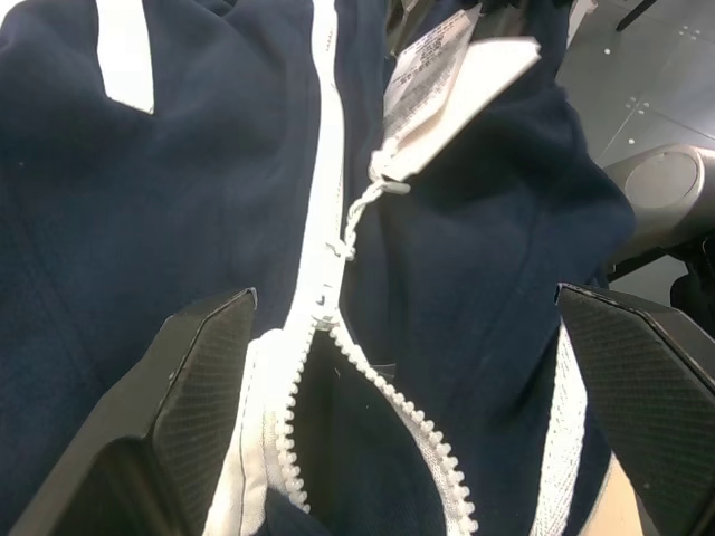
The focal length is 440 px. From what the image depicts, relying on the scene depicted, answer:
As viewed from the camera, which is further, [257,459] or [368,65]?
[368,65]

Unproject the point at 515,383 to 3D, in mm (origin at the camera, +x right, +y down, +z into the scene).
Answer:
(55, 40, 153)

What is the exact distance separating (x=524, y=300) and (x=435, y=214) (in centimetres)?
4.8

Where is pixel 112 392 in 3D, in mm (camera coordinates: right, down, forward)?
(-36, 18, 64)

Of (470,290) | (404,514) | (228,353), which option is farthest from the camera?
(470,290)

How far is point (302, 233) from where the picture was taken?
15.6 centimetres

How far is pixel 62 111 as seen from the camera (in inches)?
5.51

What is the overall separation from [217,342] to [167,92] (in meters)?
0.139

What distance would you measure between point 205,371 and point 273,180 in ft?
0.358

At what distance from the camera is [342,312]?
142 millimetres

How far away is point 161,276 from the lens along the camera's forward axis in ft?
0.461

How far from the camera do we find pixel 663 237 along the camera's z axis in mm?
346

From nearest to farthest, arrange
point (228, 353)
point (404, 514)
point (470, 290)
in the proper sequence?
point (228, 353) → point (404, 514) → point (470, 290)

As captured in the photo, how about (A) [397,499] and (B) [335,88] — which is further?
(B) [335,88]

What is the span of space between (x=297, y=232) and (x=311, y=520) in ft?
0.296

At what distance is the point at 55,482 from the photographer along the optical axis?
0.052 metres

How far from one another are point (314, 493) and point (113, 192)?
11.5 cm

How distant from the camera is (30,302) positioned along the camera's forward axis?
11.9 centimetres

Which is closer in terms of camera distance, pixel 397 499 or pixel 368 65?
pixel 397 499

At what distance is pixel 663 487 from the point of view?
0.225 feet

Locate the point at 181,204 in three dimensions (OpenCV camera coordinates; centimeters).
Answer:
(-6.2, -2.3, 15.5)

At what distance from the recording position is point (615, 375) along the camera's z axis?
8.3 centimetres

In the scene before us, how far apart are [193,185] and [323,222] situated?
49 millimetres
